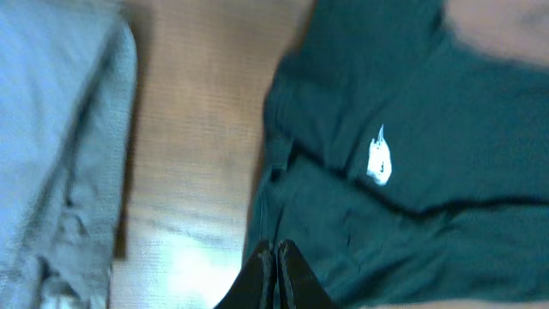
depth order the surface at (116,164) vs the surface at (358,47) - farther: the surface at (358,47)
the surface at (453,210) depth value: 11 inches
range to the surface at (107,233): 8 inches
